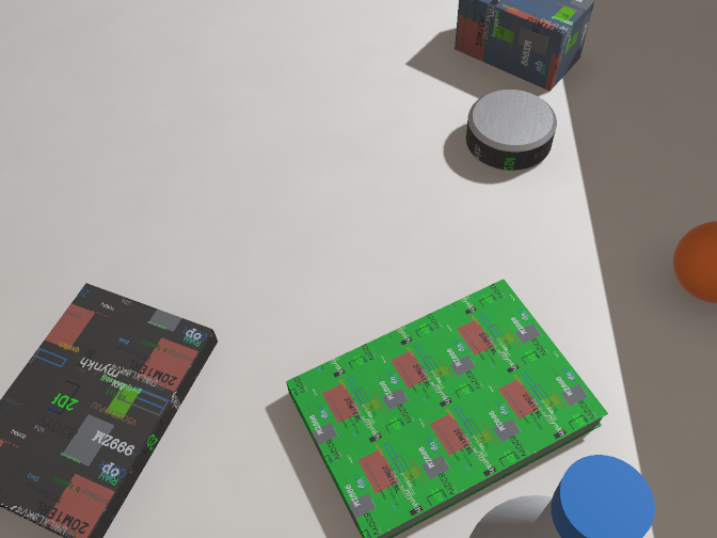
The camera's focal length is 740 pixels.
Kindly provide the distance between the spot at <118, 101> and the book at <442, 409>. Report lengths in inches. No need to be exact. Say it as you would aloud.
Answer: Twenty inches.
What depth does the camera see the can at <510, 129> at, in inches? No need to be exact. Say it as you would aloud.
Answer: Twenty-eight inches.
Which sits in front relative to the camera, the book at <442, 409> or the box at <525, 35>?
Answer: The book.
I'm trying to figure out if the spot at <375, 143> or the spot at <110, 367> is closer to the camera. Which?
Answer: The spot at <110, 367>.
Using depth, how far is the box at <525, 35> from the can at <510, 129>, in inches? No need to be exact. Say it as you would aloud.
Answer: Five inches.
